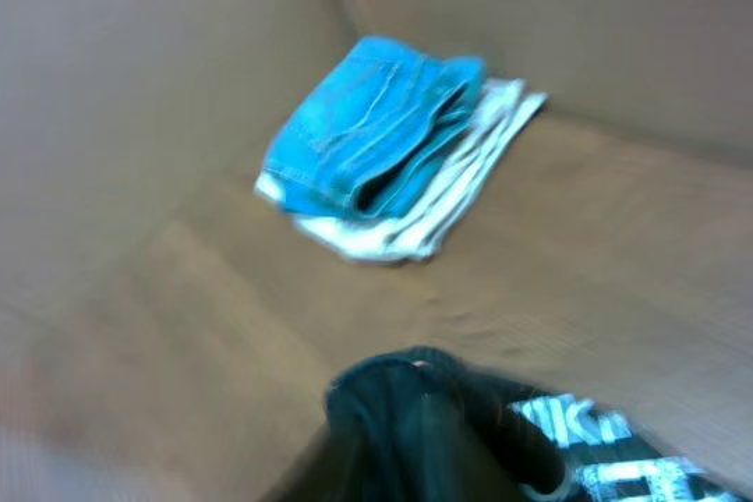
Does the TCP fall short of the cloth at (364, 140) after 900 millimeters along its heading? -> Nope.
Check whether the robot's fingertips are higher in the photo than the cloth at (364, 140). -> Nope.
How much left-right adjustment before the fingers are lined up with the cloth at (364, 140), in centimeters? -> For the cloth at (364, 140): 3.4 centimeters left.
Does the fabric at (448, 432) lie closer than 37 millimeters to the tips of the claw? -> Yep.
